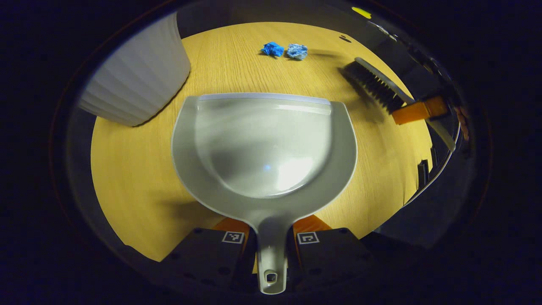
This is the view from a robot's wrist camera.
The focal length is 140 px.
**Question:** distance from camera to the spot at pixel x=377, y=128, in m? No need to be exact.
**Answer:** 0.20 meters

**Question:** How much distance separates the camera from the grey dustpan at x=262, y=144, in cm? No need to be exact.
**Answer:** 15 centimeters

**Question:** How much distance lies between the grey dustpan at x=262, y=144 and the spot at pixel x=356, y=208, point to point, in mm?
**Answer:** 187 millimeters

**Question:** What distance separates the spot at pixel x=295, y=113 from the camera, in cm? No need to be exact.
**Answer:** 16 centimeters

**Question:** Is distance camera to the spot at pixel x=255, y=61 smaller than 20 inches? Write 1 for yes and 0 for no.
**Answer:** 1

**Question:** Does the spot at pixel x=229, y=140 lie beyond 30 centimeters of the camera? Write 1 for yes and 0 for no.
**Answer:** 0

